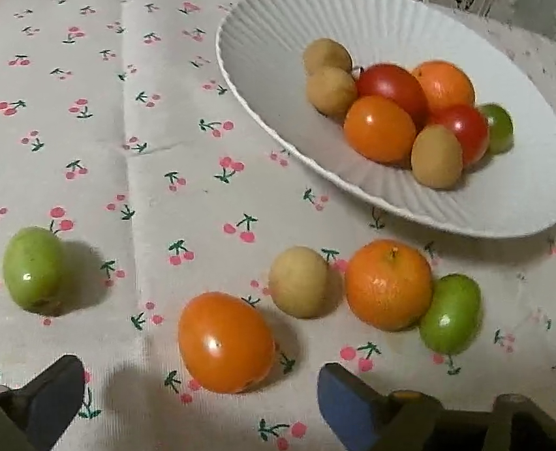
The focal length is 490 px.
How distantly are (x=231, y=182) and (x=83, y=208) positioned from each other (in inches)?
2.80

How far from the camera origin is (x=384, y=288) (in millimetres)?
184

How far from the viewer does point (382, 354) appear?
0.638 feet

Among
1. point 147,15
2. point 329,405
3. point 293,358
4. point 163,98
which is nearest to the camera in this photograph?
point 329,405

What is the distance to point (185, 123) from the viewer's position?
24.7 cm

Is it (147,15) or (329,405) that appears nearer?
(329,405)

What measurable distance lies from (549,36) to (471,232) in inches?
41.49

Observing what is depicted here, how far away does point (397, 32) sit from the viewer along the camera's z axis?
0.306m

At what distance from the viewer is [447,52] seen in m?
0.304

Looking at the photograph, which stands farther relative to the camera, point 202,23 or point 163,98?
point 202,23

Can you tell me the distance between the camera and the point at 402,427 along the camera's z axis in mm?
86

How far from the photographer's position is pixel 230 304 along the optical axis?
0.165 m

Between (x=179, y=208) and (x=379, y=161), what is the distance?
98 mm

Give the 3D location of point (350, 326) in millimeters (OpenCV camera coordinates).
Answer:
(31, 42, 199)

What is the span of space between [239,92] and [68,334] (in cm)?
12.3

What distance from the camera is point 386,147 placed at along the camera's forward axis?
0.224 metres

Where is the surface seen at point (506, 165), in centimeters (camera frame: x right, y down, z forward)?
(12.9, -3.4, 25.1)

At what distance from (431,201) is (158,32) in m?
0.199

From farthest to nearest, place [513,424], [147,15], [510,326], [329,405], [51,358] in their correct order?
[147,15], [510,326], [51,358], [329,405], [513,424]

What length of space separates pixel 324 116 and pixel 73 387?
185 mm

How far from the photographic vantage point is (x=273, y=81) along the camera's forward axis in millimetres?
243

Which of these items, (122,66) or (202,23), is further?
(202,23)

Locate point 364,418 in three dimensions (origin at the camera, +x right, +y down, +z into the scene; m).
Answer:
(0.022, 0.045, 0.108)
